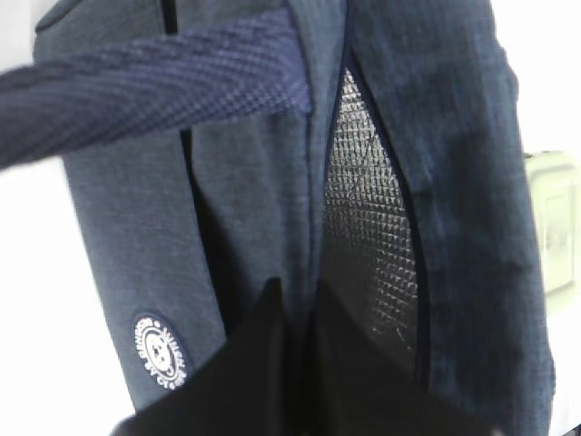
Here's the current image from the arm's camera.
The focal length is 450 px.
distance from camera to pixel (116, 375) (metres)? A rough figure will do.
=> The depth is 0.29 metres.
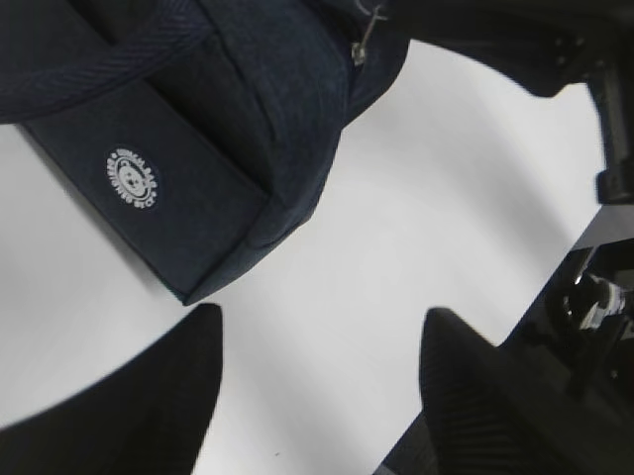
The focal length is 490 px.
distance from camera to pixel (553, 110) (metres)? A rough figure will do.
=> The depth is 0.61 metres.
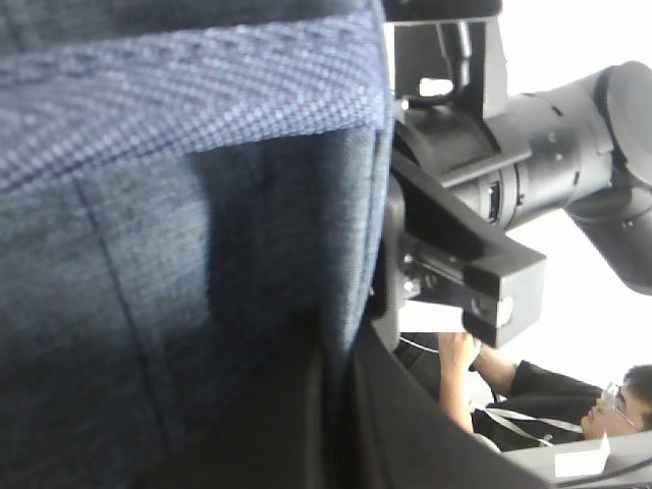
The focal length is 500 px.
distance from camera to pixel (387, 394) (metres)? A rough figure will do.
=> The depth is 0.08 metres.
